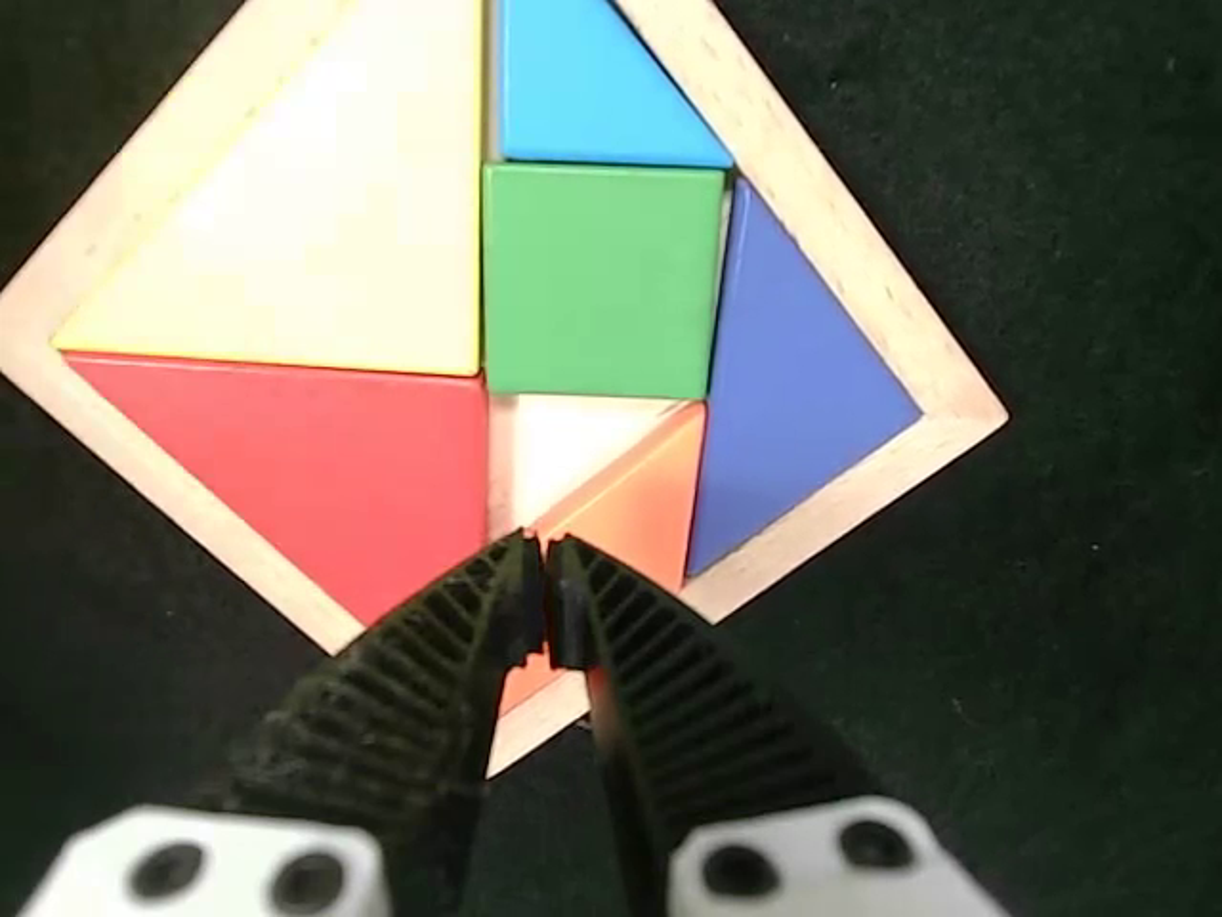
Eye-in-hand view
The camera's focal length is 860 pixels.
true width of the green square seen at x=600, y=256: 0.036 m.
